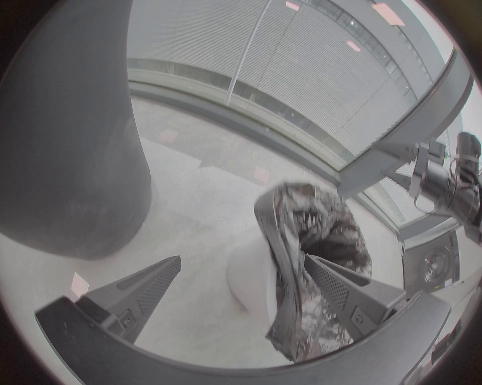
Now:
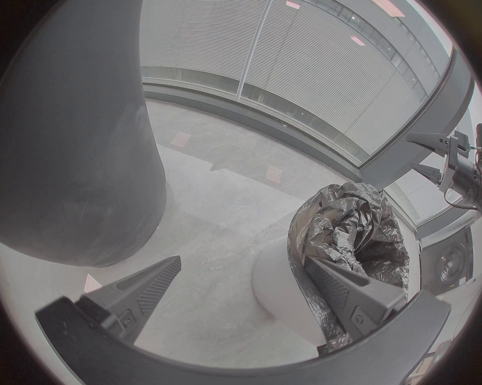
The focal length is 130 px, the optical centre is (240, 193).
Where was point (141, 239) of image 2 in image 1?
[129, 234]
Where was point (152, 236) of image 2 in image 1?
[138, 231]
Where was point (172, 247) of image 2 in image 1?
[156, 242]
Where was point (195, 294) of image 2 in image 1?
[176, 284]
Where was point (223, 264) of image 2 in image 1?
[201, 258]
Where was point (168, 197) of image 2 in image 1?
[153, 195]
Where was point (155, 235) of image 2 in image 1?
[140, 230]
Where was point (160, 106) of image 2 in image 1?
[149, 105]
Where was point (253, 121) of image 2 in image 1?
[238, 124]
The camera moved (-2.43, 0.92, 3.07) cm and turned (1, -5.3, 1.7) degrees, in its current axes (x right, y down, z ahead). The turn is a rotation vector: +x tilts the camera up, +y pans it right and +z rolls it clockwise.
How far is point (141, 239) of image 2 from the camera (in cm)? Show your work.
Same point in image 1: (129, 234)
Lens distortion: too large to triangulate
Estimated depth ≈ 19.9 cm
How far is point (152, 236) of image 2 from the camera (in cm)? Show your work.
Same point in image 1: (138, 231)
Lens distortion: too large to triangulate
Estimated depth ≈ 24.3 cm
